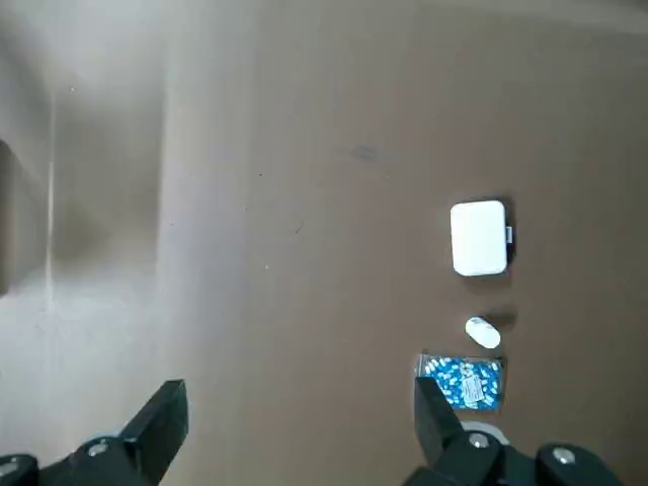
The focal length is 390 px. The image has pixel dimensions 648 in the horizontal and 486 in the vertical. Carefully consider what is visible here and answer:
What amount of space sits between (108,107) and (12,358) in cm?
42.2

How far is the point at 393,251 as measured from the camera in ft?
1.998

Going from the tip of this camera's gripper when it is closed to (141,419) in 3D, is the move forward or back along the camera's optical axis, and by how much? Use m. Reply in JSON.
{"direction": "back", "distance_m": 0.043}

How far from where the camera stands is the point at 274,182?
59.3cm

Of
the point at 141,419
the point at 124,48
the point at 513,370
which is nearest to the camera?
the point at 141,419

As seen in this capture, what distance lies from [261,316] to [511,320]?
1.309 ft

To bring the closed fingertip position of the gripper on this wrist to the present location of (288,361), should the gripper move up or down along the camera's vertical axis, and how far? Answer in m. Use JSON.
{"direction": "down", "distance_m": 0.132}

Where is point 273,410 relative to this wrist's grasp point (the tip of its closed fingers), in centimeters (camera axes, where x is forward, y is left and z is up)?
(47.6, 7.5, -21.4)

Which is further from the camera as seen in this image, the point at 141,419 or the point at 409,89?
the point at 409,89

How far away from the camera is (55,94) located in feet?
1.872

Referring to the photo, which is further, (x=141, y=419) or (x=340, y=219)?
(x=340, y=219)

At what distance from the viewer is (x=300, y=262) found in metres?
0.607

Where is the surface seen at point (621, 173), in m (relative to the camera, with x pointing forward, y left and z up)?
(0.605, -0.460, 0.111)

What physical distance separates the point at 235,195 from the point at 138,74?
0.225 meters

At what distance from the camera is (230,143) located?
584 millimetres

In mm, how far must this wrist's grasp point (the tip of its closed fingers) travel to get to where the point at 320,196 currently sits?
459

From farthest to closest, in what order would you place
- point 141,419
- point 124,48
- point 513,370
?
point 513,370, point 124,48, point 141,419

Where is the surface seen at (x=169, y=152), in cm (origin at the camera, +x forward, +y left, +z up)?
(58.4, 23.3, 13.8)

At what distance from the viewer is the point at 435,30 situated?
576mm

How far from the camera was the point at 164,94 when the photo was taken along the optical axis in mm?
574

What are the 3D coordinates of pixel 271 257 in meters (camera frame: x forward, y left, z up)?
(0.605, 0.082, -0.020)

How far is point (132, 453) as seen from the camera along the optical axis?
10.5 centimetres

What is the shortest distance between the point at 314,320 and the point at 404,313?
0.143 meters

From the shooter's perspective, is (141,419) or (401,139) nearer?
(141,419)

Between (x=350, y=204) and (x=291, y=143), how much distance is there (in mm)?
128

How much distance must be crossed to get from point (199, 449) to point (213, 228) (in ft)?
1.190

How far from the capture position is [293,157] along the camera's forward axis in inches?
23.20
